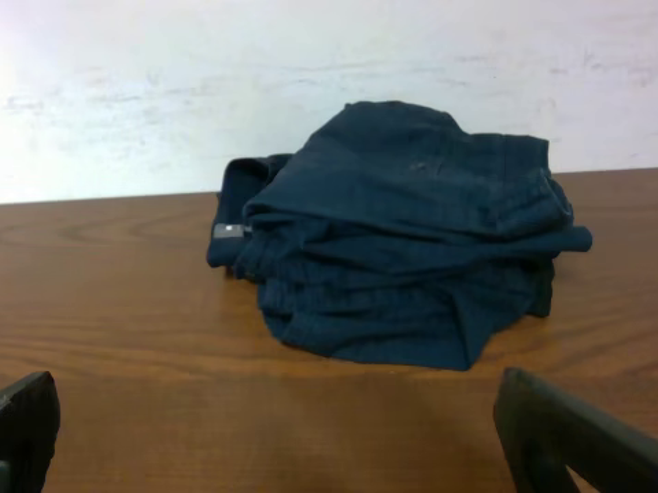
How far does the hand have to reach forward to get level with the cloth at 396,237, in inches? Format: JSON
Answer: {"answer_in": 9.8}
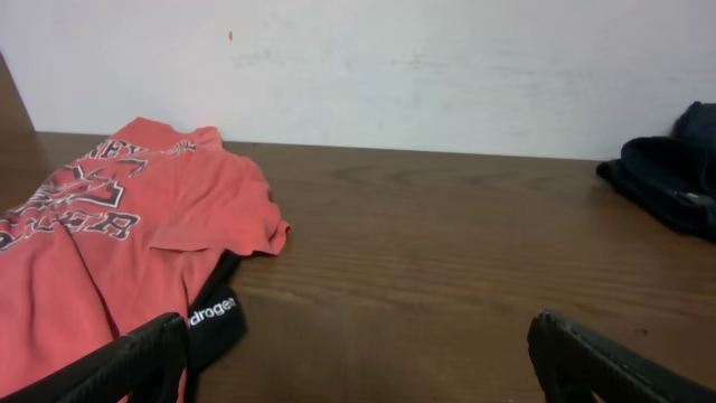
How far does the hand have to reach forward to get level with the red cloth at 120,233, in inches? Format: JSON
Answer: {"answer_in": 8.6}
